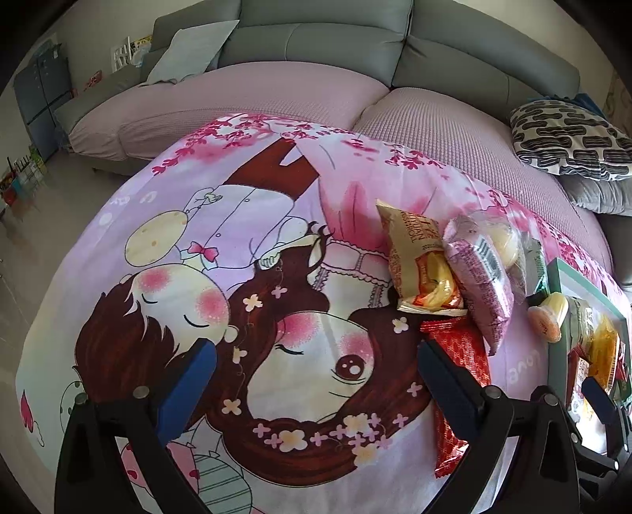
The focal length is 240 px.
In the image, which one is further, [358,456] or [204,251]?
[204,251]

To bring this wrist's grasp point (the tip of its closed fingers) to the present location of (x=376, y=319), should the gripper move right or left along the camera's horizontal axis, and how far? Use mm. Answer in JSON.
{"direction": "right", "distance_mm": 45}

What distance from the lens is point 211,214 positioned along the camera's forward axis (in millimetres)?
196

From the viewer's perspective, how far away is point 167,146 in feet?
1.570

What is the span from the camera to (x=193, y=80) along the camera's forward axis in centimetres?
55.8

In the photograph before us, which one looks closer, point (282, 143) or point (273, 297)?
point (273, 297)

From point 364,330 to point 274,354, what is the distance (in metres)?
0.065

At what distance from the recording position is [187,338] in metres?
0.150

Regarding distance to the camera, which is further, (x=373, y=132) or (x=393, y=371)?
(x=373, y=132)

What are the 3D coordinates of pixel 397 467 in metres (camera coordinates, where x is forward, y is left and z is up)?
(0.114, -0.054, -0.127)

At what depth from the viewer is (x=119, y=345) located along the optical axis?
0.447 feet

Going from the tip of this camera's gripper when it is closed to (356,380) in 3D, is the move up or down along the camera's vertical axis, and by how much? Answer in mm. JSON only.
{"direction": "down", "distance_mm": 36}

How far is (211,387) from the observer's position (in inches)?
5.40

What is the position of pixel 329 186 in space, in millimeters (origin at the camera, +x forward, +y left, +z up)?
(228, -14, 84)

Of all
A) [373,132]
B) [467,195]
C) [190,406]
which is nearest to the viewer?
[190,406]

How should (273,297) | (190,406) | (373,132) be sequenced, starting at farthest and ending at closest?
(373,132), (273,297), (190,406)

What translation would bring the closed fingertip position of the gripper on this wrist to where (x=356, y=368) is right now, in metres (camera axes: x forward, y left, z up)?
(0.021, -0.028, -0.029)

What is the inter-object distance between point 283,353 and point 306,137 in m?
0.267

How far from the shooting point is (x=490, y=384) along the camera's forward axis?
137 mm

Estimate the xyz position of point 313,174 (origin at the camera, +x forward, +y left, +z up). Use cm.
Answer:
(23.7, 0.1, 10.1)

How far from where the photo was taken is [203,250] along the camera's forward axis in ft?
0.589

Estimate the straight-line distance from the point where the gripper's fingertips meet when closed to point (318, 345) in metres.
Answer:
0.032

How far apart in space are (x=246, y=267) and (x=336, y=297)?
7.1 centimetres

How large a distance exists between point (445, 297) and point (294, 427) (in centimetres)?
13.1

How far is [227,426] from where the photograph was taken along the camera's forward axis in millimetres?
125

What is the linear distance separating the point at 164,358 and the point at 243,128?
311mm

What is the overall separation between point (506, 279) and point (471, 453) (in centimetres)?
14.7
